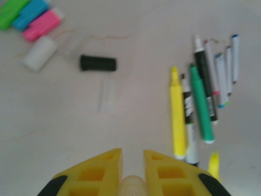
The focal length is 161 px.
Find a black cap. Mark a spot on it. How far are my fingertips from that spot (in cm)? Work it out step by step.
Where the fingertips would meet: at (133, 157), depth ~ 9.4 cm
Black cap: at (98, 63), depth ~ 16.5 cm
Ahead = object depth - fingertip depth = 16.5 - 9.4 = 7.1 cm
Right of the fingertips ~ -3.5 cm
Down from the fingertips ~ -7.0 cm
Distance = sqrt(ahead**2 + right**2 + down**2) = sqrt(7.1**2 + (-3.5)**2 + (-7.0)**2) = 10.6 cm
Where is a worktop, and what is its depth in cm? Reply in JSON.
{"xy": [61, 135], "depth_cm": 15.9}
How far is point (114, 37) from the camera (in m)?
0.187
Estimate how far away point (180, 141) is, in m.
0.212
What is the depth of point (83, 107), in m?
0.169
